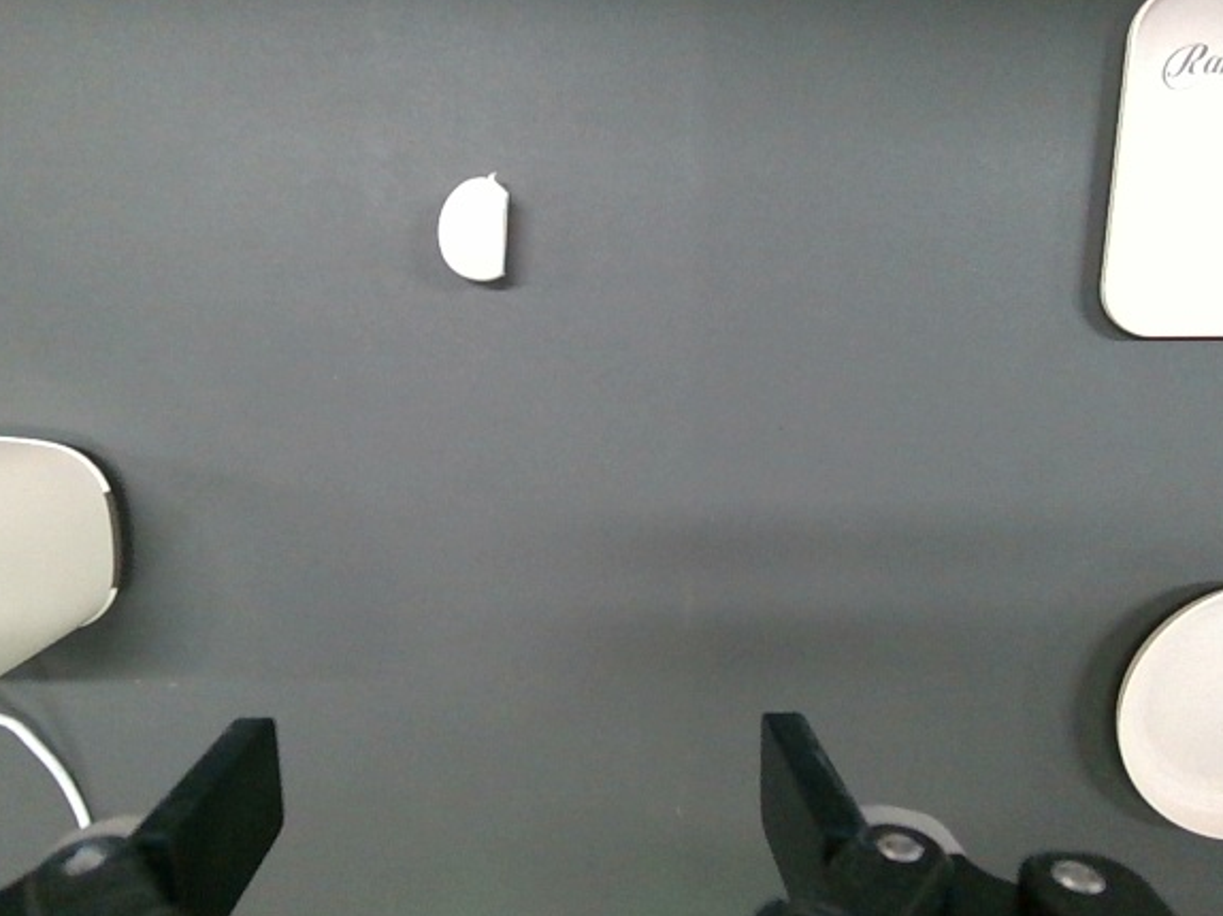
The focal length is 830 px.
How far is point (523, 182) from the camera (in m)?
0.541
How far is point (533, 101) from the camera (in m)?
0.532
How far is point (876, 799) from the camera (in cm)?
61.5
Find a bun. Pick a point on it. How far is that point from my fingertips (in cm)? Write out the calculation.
Where the fingertips would meet: pixel (523, 768), depth ≈ 16.4 cm
Bun: pixel (474, 226), depth ≈ 51.9 cm
Forward = object depth - fingertip depth = 51.9 - 16.4 = 35.5 cm
Right of the fingertips ≈ -5.4 cm
Down from the fingertips ≈ -20.7 cm
Straight-line distance = √(forward² + right² + down²) = √(35.5² + (-5.4)² + (-20.7)²) = 41.4 cm
